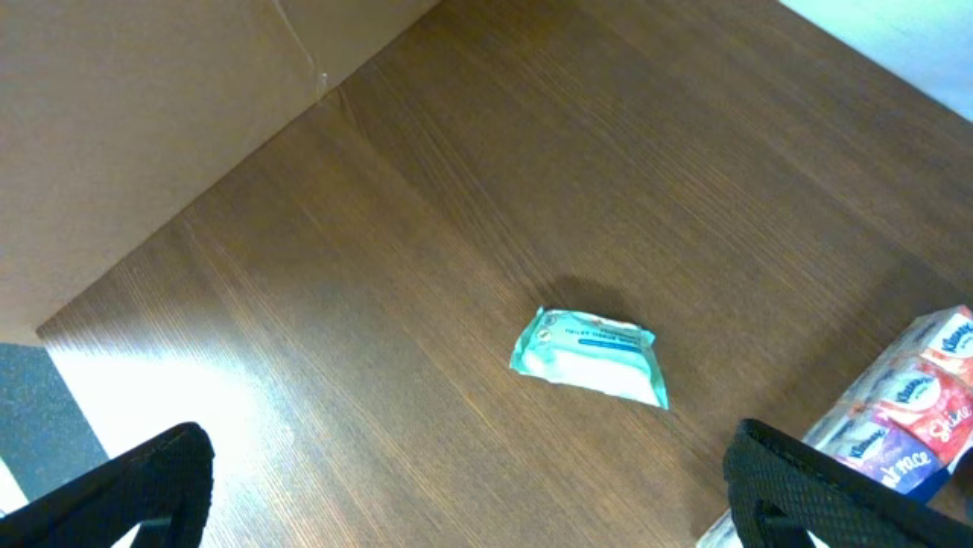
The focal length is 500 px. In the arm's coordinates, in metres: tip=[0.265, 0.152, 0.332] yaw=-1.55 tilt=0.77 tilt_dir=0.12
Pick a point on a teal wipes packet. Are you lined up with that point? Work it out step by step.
Teal wipes packet: at (586, 350)
Spot straight below the gripper: (522, 438)
Error right in the picture ~ 0.052 m
Error up in the picture ~ 0.067 m
Picture right, in the arm's axes = (cos(yaw), sin(yaw)) = (cos(-1.55), sin(-1.55)) = (0.021, -1.000)
Picture up, in the arm's axes = (-sin(yaw), cos(yaw)) = (1.000, 0.021)
Move = error right * picture right + error up * picture up = 0.052 * (0.021, -1.000) + 0.067 * (1.000, 0.021) = (0.068, -0.051) m
Goal = tip + move = (0.265, 0.152) + (0.068, -0.051) = (0.333, 0.101) m
Distance to move = sqrt(0.068**2 + (-0.051)**2) = 0.085 m
Lined up (within 0.02 m)? 0.085 >= 0.02, so no
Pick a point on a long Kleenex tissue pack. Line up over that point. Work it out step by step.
Long Kleenex tissue pack: at (893, 431)
Spot straight below the gripper: (522, 438)
Error right in the picture ~ 0.260 m
Error up in the picture ~ 0.006 m
Picture right, in the arm's axes = (cos(yaw), sin(yaw)) = (cos(-1.55), sin(-1.55)) = (0.021, -1.000)
Picture up, in the arm's axes = (-sin(yaw), cos(yaw)) = (1.000, 0.021)
Move = error right * picture right + error up * picture up = 0.260 * (0.021, -1.000) + 0.006 * (1.000, 0.021) = (0.011, -0.260) m
Goal = tip + move = (0.265, 0.152) + (0.011, -0.260) = (0.276, -0.108) m
Distance to move = sqrt(0.011**2 + (-0.260)**2) = 0.260 m
Lined up already (within 0.02 m)? 0.260 >= 0.02, so no
